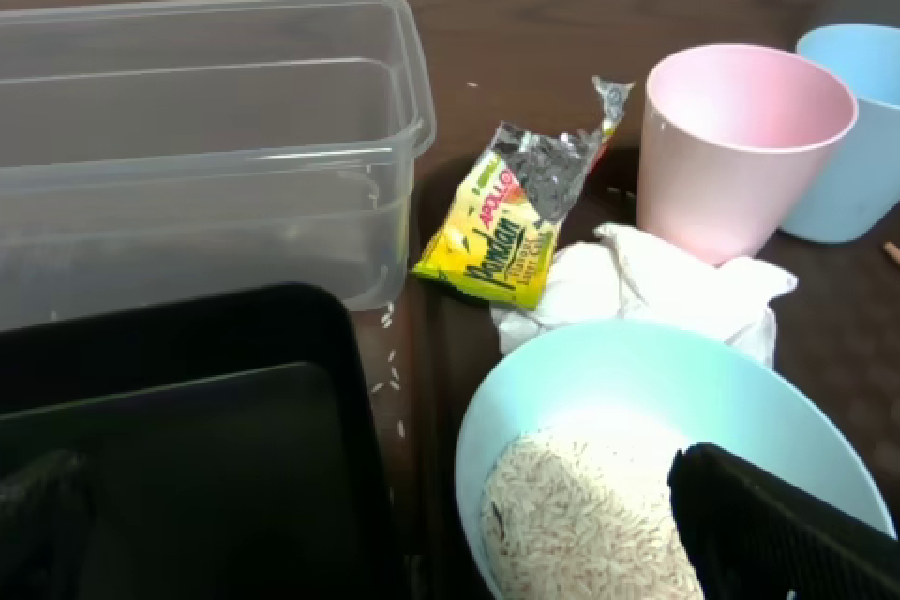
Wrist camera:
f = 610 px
[request] does the gripper need to shift right to line up with the small pink cup at [749, 119]
Format: JSON
[reply] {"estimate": true}
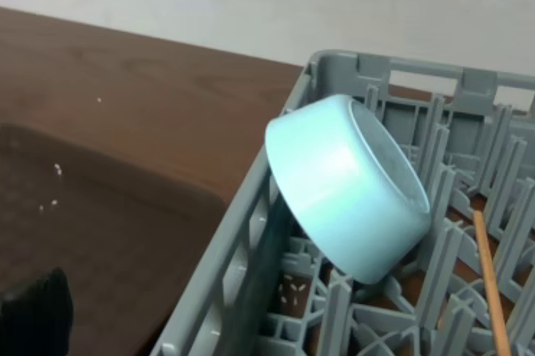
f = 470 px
[request] does the gripper need to shift right to line up with the white bowl at [352, 192]
Format: JSON
[reply] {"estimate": true}
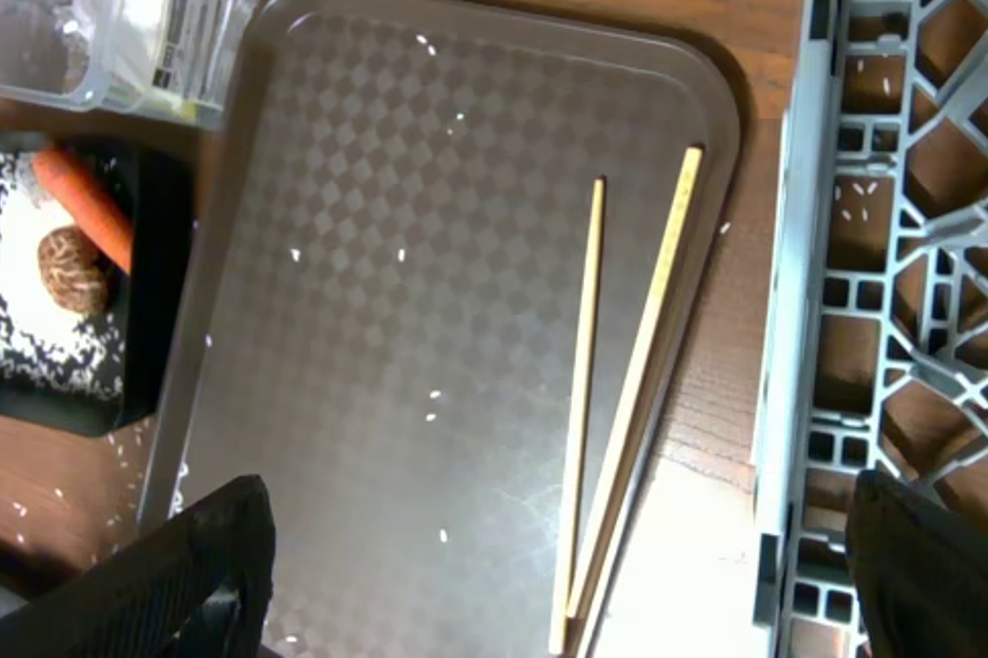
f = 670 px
[request] does the gripper need to shift right to line up with the black tray at [147, 178]
Format: JSON
[reply] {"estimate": false}
